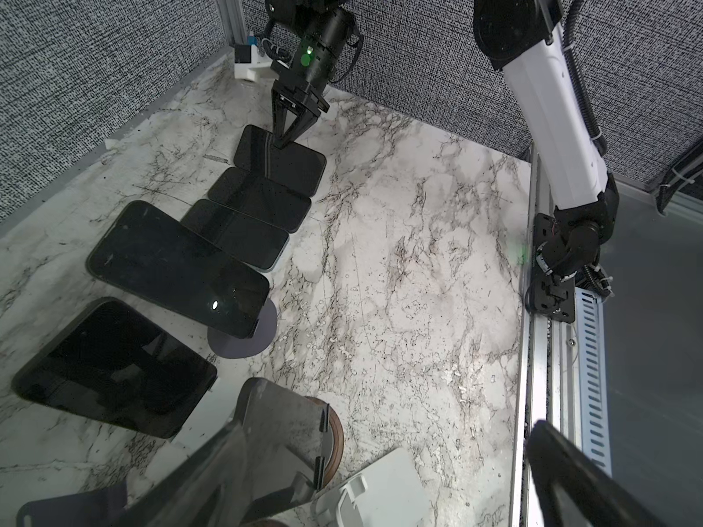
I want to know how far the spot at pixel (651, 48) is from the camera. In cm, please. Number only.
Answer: 45.3
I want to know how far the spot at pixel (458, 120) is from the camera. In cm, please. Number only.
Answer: 67.9
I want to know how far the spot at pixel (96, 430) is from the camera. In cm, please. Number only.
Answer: 33.7
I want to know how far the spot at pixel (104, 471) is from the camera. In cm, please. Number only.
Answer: 32.0
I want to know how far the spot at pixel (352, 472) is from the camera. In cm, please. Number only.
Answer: 32.5
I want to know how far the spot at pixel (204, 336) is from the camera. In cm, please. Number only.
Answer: 38.8
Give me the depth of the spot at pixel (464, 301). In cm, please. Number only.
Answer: 43.5
